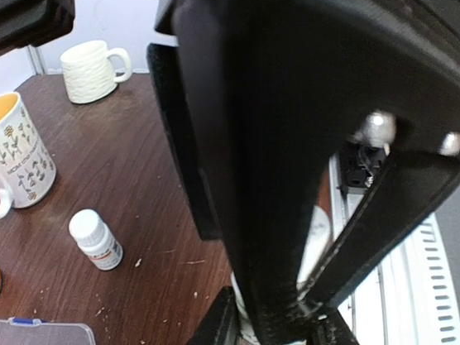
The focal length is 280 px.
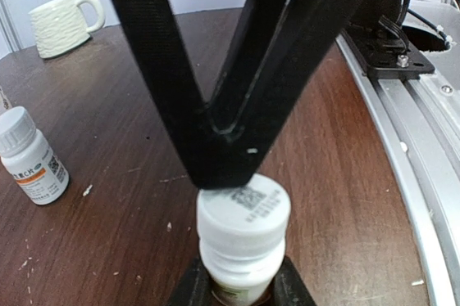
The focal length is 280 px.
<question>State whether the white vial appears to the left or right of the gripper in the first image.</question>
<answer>left</answer>
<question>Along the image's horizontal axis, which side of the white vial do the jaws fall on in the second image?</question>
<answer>right</answer>
